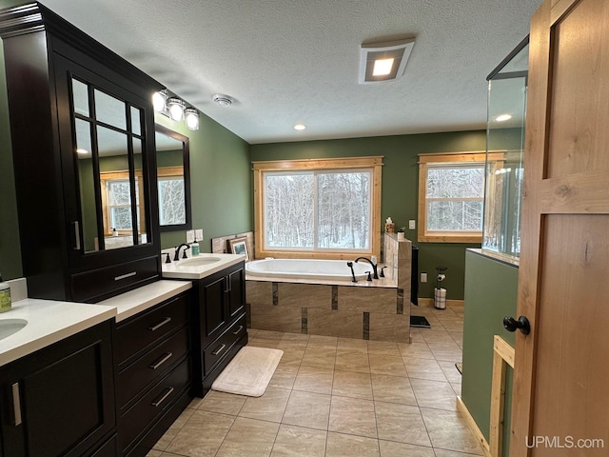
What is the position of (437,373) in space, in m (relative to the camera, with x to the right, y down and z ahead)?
(1.11, 1.22, 2.07)

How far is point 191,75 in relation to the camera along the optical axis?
2.02 m

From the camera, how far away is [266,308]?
283cm

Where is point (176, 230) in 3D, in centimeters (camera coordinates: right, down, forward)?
(-126, 2, 242)

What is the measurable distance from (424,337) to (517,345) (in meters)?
1.98

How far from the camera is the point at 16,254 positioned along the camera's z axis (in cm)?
124

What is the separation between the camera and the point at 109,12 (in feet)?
4.54

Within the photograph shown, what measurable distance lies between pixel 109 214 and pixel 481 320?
2.32m

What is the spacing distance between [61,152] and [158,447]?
1.67m

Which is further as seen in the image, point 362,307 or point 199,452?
point 362,307

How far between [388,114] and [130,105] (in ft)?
8.25

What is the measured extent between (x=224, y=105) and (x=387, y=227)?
262 centimetres

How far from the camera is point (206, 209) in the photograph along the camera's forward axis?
2.90 meters

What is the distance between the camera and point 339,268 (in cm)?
370

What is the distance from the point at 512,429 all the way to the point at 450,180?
3.24 meters

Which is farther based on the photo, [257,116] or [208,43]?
[257,116]

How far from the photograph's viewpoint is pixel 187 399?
173 centimetres

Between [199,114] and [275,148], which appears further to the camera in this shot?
[275,148]

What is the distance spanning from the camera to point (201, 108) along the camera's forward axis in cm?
266

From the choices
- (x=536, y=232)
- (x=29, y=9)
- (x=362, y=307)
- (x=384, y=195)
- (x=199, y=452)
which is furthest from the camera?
(x=384, y=195)

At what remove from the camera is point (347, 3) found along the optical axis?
1.32 meters

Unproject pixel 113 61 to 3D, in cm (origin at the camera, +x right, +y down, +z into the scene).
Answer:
(-110, -96, 142)

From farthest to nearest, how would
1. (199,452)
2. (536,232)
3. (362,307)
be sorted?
1. (362,307)
2. (199,452)
3. (536,232)
